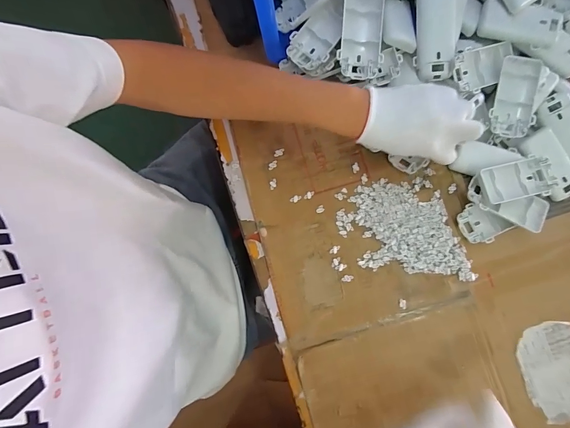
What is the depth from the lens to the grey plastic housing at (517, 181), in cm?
40.4
